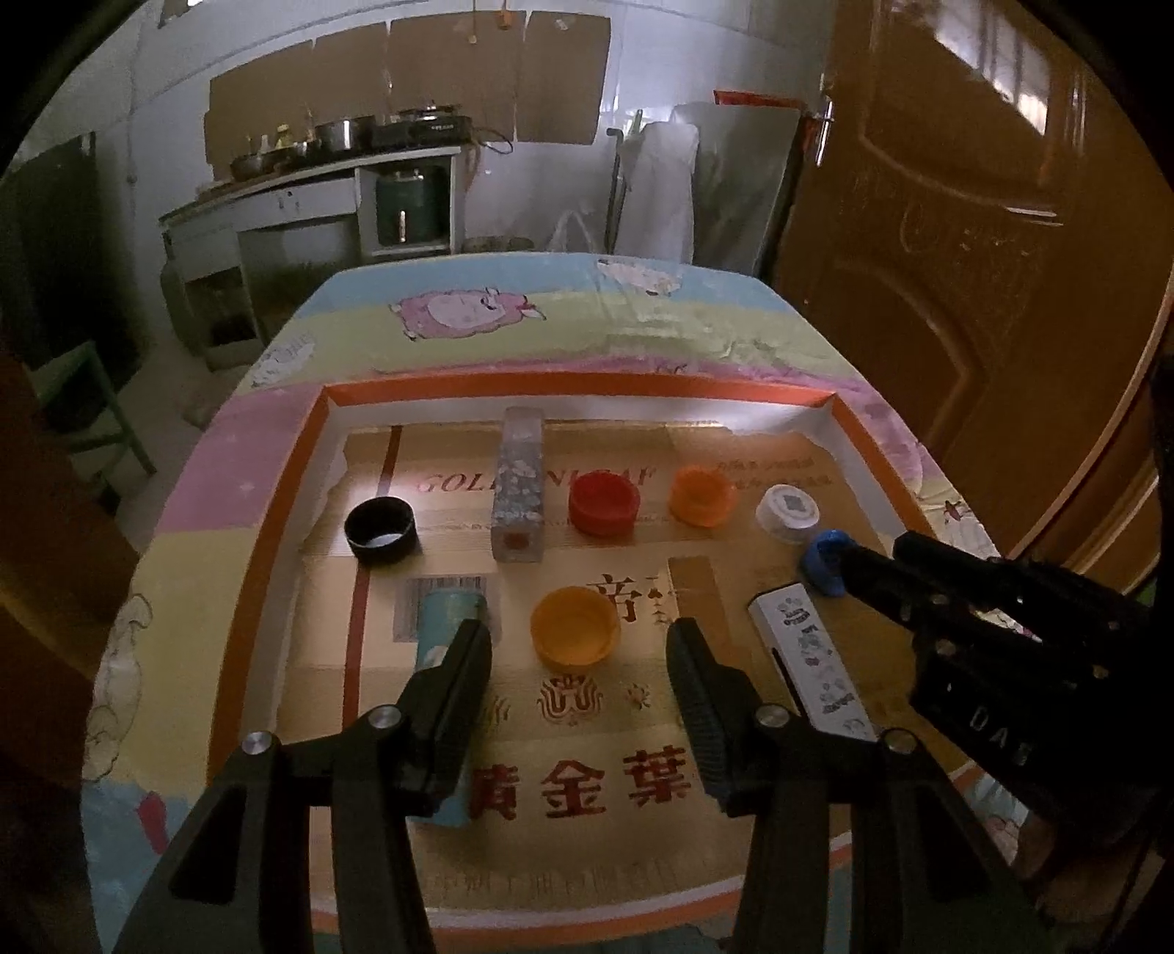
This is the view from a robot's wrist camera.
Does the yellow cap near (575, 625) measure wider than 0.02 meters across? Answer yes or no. Yes.
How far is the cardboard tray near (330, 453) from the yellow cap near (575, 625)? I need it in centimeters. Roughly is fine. Somewhere around 15 centimeters.
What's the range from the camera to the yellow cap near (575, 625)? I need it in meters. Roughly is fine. Roughly 0.15 meters from the viewpoint.
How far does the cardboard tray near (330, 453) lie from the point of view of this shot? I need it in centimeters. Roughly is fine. Roughly 20 centimeters.
